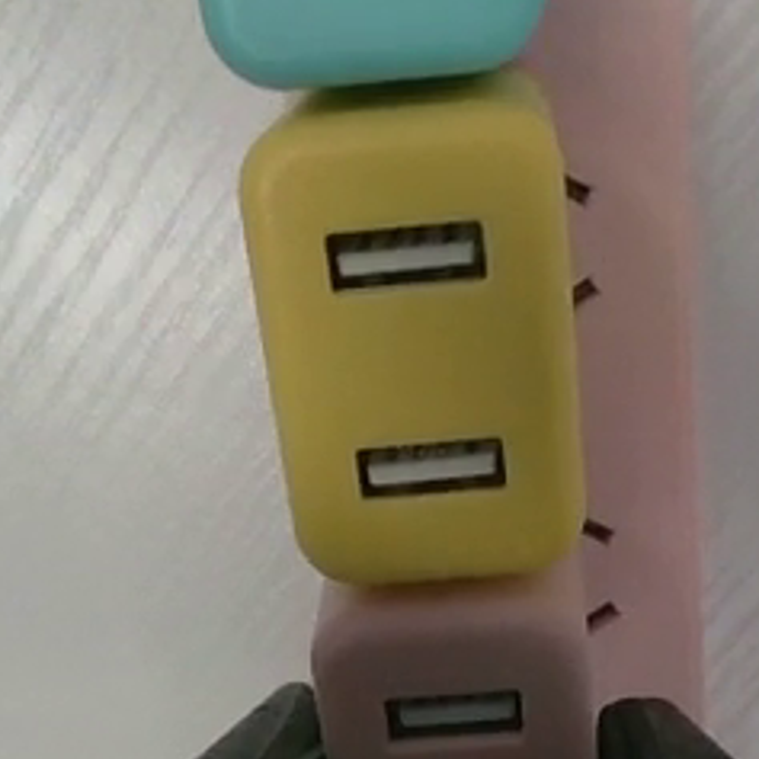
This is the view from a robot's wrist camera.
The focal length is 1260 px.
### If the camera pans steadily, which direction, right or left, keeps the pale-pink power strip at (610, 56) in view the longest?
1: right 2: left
1

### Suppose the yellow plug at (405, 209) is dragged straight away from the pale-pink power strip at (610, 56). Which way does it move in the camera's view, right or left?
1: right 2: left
2

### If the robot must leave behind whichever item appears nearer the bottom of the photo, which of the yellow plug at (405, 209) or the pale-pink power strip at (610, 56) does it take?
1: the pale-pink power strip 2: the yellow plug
1

